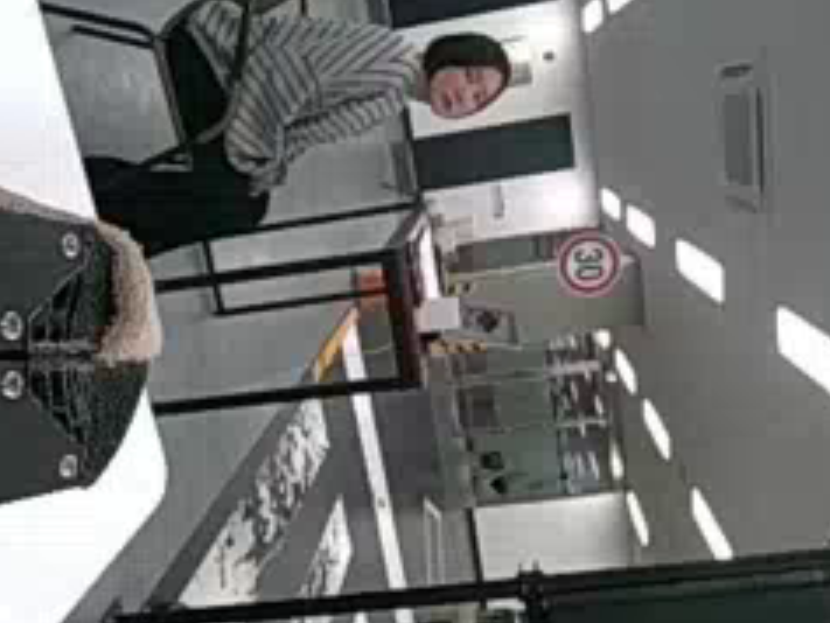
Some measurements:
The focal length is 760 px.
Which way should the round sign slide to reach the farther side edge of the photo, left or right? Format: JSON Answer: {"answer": "left"}
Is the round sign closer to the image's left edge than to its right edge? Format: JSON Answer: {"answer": "no"}
